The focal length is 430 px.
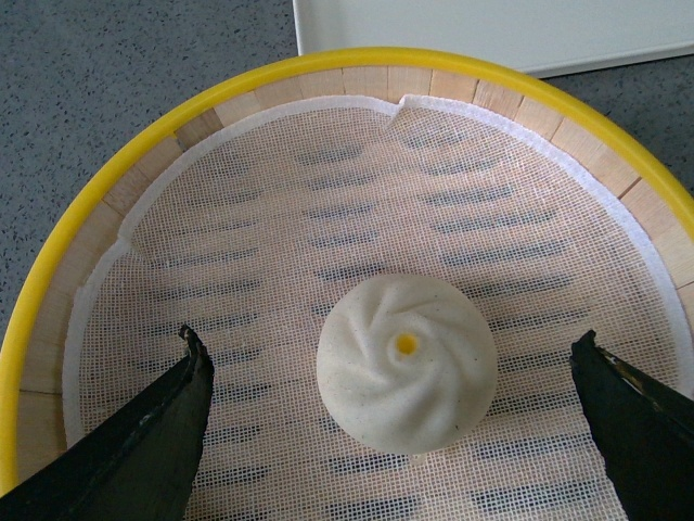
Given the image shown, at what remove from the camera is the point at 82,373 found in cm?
14.8

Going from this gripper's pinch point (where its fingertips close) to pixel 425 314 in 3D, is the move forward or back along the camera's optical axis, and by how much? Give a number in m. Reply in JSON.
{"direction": "forward", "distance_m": 0.026}

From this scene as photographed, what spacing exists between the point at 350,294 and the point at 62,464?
0.295ft

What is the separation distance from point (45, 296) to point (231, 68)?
17.4cm

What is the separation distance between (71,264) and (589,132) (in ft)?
0.609

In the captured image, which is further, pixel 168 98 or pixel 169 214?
pixel 168 98

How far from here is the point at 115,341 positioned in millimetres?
159

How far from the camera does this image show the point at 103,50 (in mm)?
274

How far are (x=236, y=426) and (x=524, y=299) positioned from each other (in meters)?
0.114

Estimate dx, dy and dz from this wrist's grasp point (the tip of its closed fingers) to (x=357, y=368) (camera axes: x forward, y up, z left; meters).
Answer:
(0.023, -0.008, 0.006)

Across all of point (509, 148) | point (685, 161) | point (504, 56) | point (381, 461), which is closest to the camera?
point (381, 461)

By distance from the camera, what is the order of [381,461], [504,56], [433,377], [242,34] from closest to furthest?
[433,377] < [381,461] < [504,56] < [242,34]

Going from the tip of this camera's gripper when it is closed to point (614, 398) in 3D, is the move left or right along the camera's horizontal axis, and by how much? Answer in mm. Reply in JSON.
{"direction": "right", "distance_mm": 43}

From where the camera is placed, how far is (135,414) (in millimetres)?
73

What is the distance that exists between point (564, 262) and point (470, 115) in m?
0.069

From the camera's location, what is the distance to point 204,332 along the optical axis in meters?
0.165

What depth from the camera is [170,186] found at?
17.2 cm

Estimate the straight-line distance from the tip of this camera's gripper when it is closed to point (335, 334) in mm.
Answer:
33

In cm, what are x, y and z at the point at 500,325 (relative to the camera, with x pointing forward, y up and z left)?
(15.9, -2.1, -5.7)

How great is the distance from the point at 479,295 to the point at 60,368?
0.149 metres

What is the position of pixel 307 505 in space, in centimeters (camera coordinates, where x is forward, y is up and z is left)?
(14.1, -7.8, 1.3)

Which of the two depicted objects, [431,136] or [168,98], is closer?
[431,136]

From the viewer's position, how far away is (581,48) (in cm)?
24.1

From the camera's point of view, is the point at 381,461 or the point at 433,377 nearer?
the point at 433,377

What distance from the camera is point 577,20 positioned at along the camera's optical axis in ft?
0.821

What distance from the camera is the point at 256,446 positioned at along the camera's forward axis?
5.88 inches

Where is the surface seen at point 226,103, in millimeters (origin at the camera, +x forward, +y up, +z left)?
(166, 63, 46)
